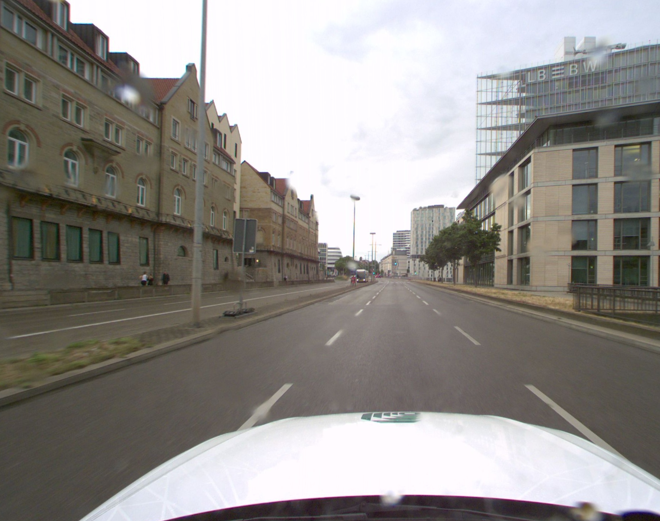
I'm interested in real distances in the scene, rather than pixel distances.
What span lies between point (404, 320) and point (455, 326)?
2123mm

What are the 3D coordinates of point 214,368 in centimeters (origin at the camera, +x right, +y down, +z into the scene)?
(-188, 179, 640)

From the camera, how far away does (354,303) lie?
68.7 feet

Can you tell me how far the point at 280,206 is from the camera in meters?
68.7

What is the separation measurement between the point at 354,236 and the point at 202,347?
1687 inches

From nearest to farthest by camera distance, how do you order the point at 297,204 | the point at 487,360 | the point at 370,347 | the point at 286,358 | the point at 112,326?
the point at 487,360, the point at 286,358, the point at 370,347, the point at 112,326, the point at 297,204

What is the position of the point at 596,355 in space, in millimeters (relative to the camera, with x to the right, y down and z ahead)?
(5013, 1749, 6070)

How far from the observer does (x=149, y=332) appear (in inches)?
380

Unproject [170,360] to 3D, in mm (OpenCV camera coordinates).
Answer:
(-2850, 1833, 7159)

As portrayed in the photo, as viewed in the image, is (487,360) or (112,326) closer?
(487,360)

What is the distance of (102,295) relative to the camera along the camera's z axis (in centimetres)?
2315

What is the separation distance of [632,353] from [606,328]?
257 cm

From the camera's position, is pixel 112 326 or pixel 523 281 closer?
pixel 112 326

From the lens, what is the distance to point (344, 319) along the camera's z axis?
13129 mm

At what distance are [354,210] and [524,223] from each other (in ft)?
73.0

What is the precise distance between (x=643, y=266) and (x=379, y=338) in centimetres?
4431

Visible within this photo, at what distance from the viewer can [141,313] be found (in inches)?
644

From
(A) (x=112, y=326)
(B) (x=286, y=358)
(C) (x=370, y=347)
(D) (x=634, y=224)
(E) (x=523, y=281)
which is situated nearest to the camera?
(B) (x=286, y=358)

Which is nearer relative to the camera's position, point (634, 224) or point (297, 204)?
point (634, 224)

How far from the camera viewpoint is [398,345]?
25.7 ft

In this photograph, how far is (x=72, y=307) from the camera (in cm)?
2058

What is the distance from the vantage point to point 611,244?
32.0m

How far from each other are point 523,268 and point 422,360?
39967 mm
